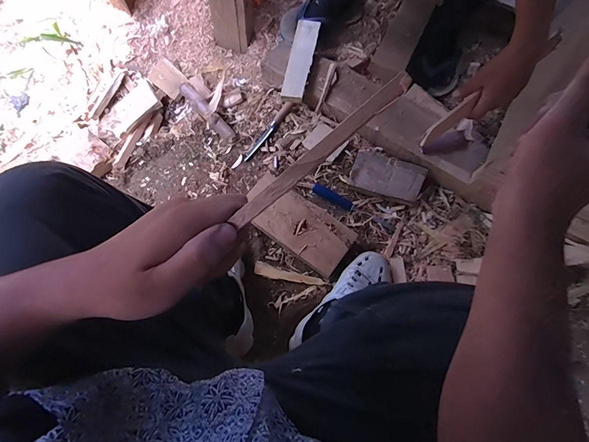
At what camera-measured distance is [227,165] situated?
895 mm

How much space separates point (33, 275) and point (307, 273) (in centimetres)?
59.4

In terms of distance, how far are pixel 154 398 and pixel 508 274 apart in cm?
32.4

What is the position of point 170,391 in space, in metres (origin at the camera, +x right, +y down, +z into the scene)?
(-0.120, 0.164, 0.332)

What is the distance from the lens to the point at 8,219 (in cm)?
37.9

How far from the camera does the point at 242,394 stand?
324 millimetres

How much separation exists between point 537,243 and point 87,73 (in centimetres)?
143.0

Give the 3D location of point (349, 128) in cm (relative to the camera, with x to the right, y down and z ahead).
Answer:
(3.3, -5.5, 20.5)

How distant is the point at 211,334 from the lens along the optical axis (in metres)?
0.637

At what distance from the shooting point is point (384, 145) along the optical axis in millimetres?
867

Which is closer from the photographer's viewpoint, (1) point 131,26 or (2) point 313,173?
(2) point 313,173

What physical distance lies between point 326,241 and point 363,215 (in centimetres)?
13.6

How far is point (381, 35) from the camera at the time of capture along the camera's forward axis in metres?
1.001

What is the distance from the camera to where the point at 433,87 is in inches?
37.09

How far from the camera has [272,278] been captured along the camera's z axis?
80.2cm

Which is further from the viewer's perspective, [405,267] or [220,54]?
[220,54]

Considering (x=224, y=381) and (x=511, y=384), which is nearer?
(x=511, y=384)

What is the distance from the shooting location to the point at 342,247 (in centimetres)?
76.3

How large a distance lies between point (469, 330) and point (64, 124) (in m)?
1.411

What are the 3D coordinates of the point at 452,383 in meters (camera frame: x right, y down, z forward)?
(0.131, 0.134, 0.285)

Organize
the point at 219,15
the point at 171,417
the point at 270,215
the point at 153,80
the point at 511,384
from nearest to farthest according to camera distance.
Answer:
the point at 511,384 → the point at 171,417 → the point at 270,215 → the point at 219,15 → the point at 153,80

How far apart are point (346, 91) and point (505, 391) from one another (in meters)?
0.776

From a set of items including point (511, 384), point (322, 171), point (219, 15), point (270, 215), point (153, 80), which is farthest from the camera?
point (153, 80)
